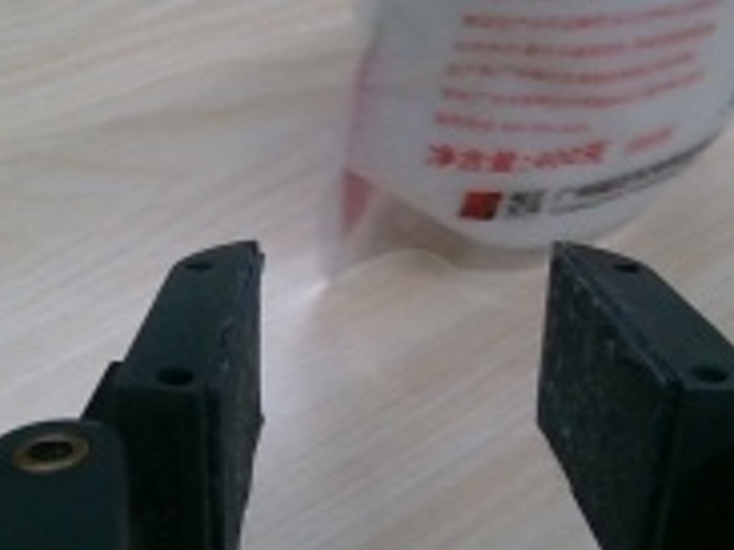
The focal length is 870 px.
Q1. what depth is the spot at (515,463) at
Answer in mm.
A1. 177 millimetres

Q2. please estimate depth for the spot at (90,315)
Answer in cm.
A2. 18.5 centimetres

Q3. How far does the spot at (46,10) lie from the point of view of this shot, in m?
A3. 0.245 metres

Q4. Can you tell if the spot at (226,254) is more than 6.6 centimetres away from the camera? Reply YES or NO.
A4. YES

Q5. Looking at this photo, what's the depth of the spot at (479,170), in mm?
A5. 174 millimetres

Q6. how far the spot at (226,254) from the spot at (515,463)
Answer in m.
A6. 0.091 metres

